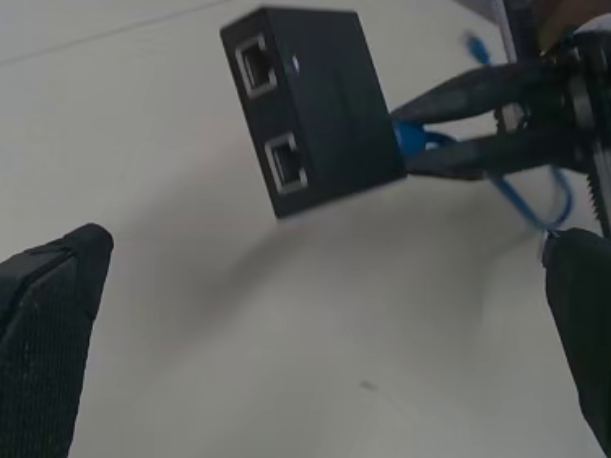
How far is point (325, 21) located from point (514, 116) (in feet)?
0.332

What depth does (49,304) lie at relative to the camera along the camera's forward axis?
7.6 centimetres

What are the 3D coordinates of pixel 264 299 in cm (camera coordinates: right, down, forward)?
(-1.7, 2.8, 25.7)

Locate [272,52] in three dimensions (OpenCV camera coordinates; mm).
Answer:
(-9, -49, 174)

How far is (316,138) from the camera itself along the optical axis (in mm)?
179

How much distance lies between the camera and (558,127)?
0.783 ft

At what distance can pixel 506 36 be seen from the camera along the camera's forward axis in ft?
0.921

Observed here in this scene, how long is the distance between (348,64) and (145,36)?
0.214 m

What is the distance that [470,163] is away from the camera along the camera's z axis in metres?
0.242

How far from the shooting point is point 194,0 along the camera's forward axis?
0.431m

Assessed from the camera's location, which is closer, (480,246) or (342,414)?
(342,414)

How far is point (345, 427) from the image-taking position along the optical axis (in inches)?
9.04

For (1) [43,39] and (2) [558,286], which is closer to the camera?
(2) [558,286]

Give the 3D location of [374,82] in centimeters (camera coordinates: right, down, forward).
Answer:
(2.3, -4.9, 21.0)

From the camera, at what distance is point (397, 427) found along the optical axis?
0.239m

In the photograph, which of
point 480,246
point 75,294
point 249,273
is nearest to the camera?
point 75,294

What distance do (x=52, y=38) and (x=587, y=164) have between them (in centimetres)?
27.1

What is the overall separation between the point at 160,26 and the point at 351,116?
237 mm

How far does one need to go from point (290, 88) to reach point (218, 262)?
0.107 m

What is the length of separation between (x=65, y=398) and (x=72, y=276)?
1.6cm

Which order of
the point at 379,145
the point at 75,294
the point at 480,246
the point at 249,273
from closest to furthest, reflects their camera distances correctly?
the point at 75,294
the point at 379,145
the point at 249,273
the point at 480,246

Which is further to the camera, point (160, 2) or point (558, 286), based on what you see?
point (160, 2)

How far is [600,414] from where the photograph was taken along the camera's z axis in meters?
0.087
